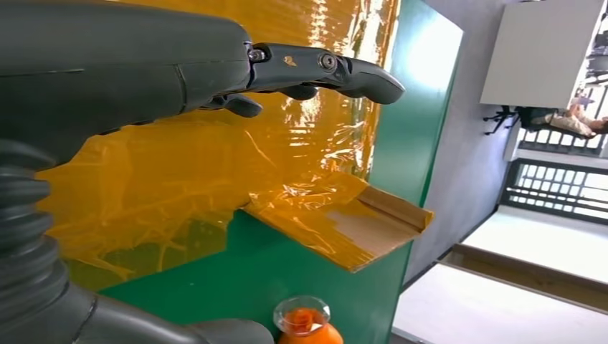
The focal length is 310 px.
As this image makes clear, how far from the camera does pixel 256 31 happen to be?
0.263 metres

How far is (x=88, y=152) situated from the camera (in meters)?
0.186

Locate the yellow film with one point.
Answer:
[179, 186]
